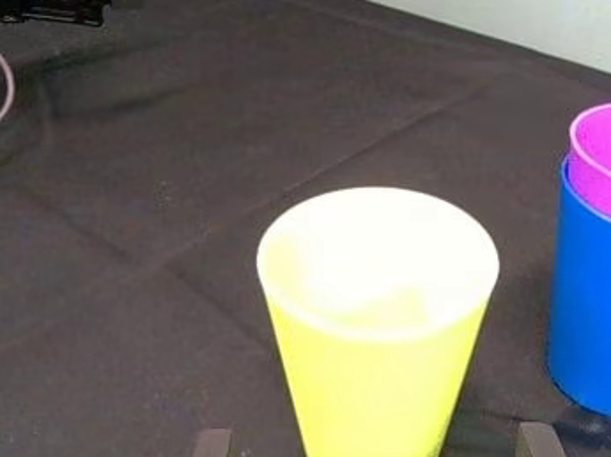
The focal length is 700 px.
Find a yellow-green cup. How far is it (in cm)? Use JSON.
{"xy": [378, 275], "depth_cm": 22.0}
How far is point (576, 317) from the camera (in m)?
0.226
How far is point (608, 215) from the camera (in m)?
0.197
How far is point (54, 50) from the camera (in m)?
0.525
